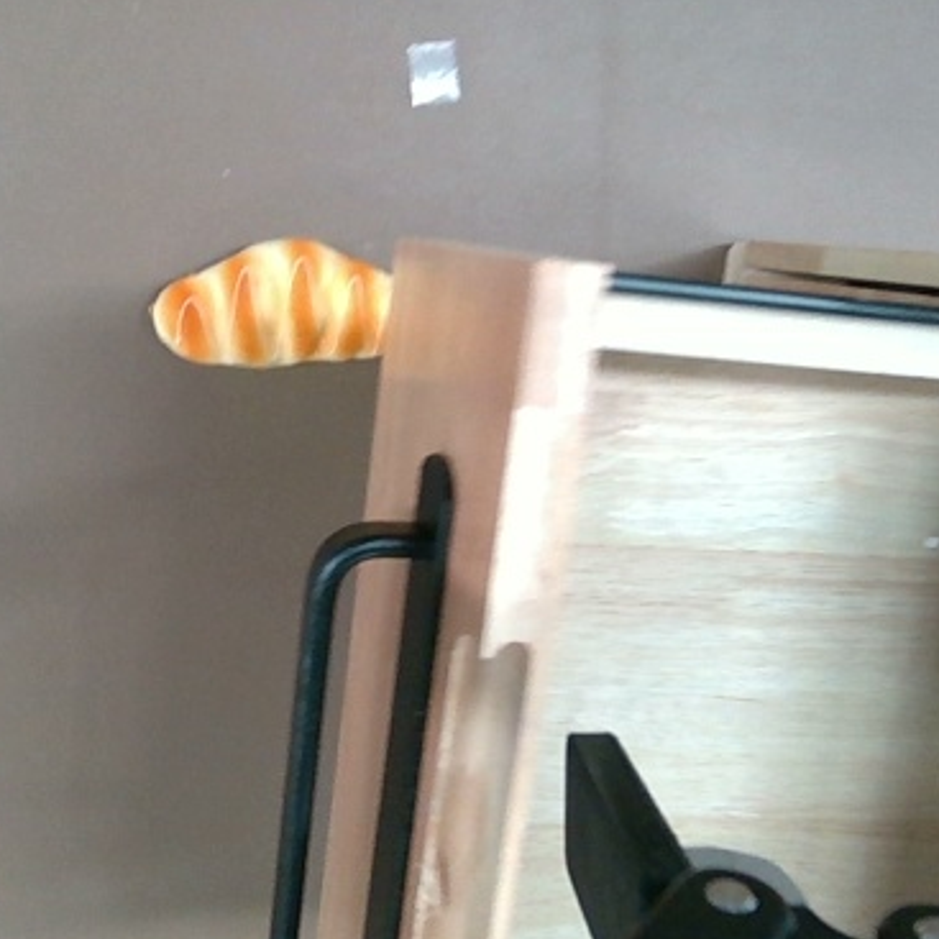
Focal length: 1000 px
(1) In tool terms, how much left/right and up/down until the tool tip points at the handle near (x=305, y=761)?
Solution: Right 0.003m and down 0.068m
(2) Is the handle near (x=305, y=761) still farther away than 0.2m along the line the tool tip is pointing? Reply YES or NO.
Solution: NO
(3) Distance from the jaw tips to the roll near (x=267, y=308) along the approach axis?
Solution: 0.327m
